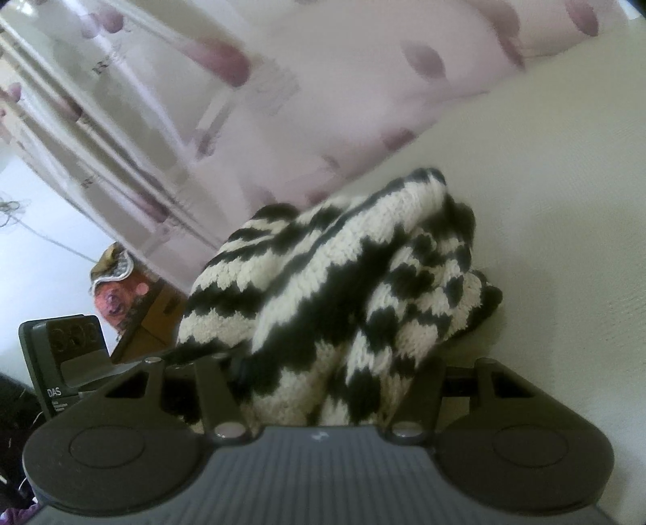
the cardboard box at <149, 315> depth value:
41 inches.
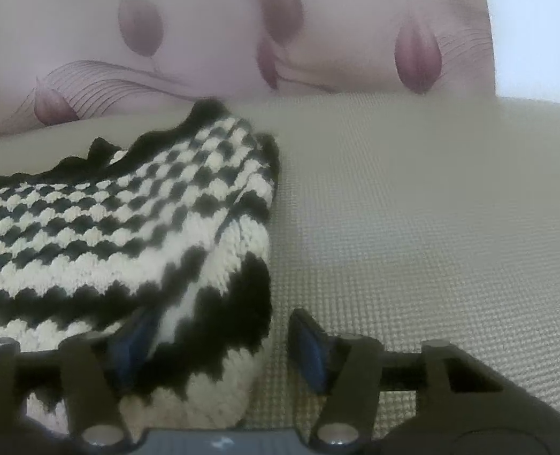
the spot at pixel <460, 269> depth value:
7 inches.
